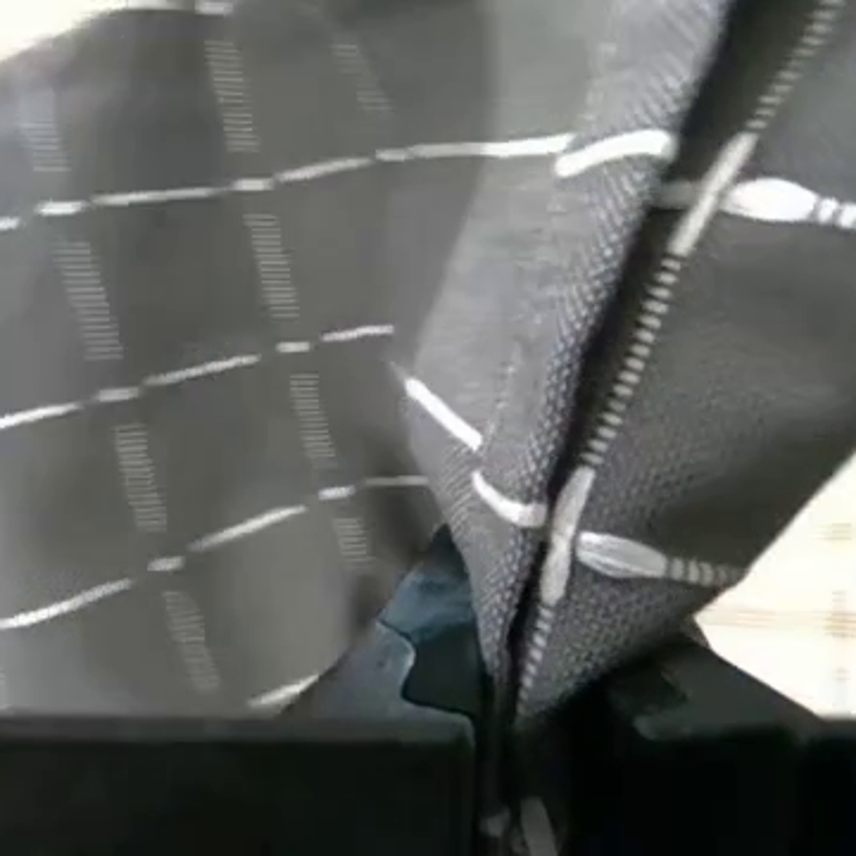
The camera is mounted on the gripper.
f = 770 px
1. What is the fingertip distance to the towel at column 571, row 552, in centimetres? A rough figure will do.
4 centimetres
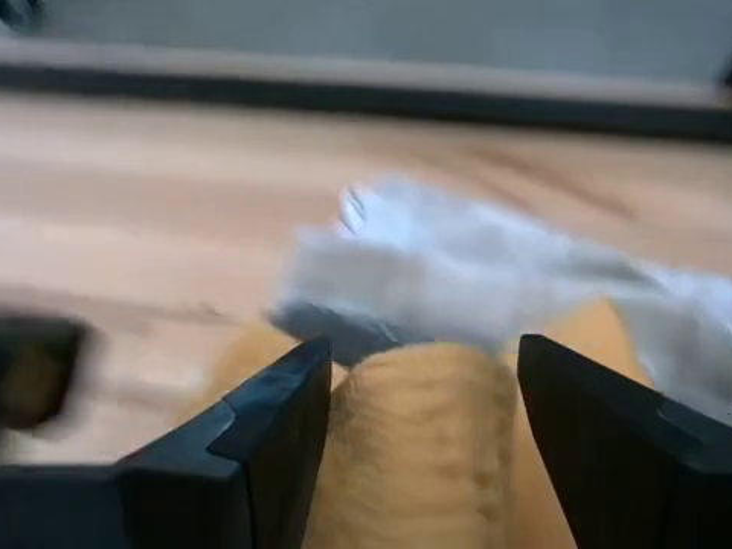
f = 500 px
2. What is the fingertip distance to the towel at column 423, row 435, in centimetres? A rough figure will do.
3 centimetres
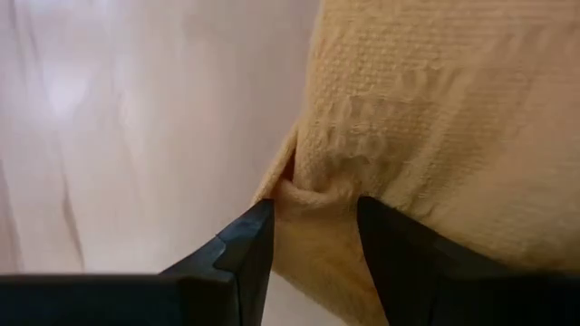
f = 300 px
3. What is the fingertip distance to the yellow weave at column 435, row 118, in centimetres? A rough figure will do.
5 centimetres
